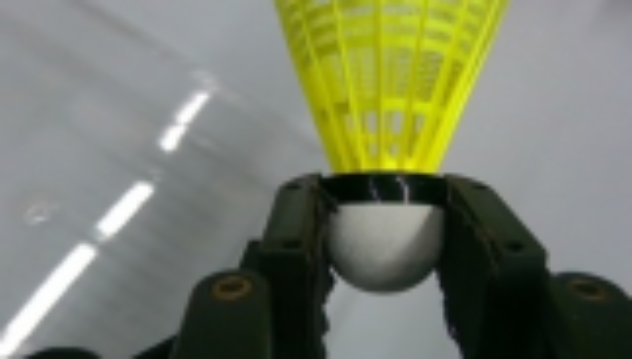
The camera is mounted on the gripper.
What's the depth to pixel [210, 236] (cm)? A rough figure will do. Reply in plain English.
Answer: Roughly 24cm.
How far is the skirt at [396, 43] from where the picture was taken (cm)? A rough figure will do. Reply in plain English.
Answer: Roughly 10cm from the viewpoint.
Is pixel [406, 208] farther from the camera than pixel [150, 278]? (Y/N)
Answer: N
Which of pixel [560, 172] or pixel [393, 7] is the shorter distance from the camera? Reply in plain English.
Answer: Pretty sure it's pixel [393, 7].
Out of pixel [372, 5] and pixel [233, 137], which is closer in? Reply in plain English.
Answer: Pixel [372, 5], I think.
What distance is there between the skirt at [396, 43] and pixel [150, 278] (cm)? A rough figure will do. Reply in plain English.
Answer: That's roughly 19cm.
